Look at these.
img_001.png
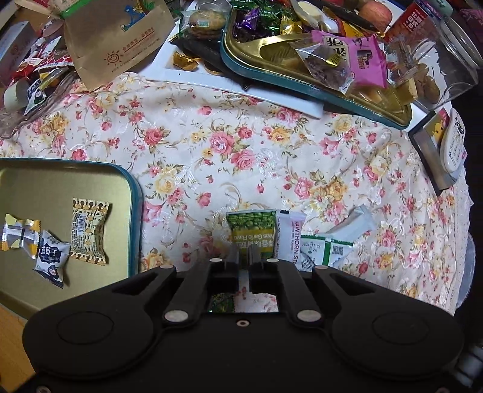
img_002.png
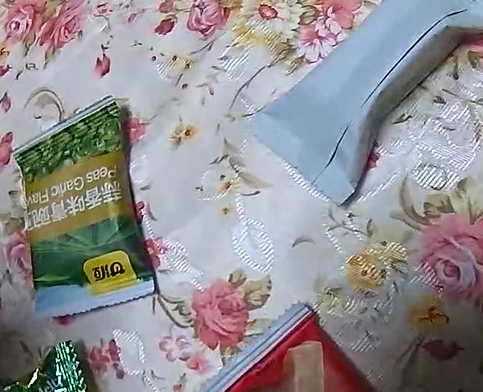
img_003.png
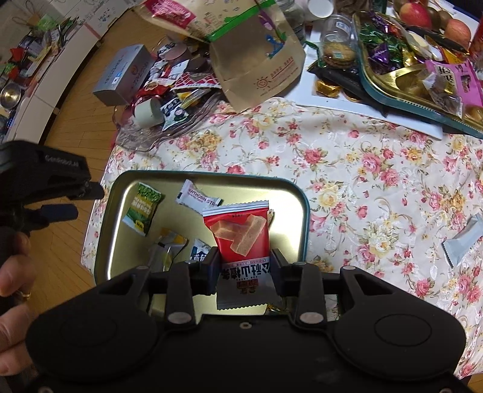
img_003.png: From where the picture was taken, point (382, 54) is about 0.203 meters away.
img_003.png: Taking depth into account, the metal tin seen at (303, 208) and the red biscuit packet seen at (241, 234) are 0.146 meters apart.
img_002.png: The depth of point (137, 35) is 0.207 meters.
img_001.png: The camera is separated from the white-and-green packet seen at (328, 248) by 0.219 meters.
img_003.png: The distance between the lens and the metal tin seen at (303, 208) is 0.257 meters.
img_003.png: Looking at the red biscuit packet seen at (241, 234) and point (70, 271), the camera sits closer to the red biscuit packet seen at (241, 234).
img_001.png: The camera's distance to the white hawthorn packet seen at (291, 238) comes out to 0.223 meters.
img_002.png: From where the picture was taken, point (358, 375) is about 0.150 meters away.
